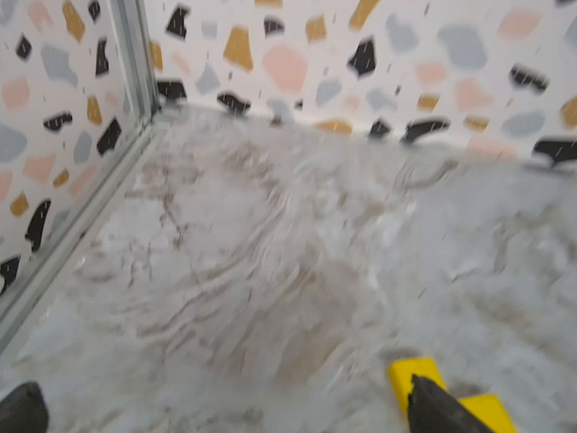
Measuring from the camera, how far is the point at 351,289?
1.063 ft

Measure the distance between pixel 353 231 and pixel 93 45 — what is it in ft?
1.132

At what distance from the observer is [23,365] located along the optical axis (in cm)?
25.3

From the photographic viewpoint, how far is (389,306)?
31.8 centimetres

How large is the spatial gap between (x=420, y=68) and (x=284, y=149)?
0.176 metres

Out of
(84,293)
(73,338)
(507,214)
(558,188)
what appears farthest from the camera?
(558,188)

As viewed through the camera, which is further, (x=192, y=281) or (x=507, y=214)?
(x=507, y=214)

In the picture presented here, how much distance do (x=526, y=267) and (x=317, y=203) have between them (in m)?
0.179

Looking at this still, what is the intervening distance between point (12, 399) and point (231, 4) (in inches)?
17.45

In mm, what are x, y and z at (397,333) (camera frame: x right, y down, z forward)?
(78, 81, 305)

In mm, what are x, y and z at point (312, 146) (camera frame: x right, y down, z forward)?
(24, -77, 440)

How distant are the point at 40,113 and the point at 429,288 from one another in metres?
0.392

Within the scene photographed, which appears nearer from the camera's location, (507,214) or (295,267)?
(295,267)

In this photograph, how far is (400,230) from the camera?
370mm

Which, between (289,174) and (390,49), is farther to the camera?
(390,49)

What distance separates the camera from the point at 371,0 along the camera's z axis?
40.3 centimetres

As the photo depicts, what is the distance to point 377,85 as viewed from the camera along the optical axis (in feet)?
1.522

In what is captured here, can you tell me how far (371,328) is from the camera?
30.5cm

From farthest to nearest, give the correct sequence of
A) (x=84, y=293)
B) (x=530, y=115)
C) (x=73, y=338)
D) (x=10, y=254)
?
(x=530, y=115)
(x=10, y=254)
(x=84, y=293)
(x=73, y=338)

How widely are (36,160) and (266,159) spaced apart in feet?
0.803

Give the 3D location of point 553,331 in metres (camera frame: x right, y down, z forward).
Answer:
(0.193, 0.078, 0.321)

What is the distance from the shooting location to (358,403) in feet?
0.884

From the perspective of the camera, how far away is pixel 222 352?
0.278 metres
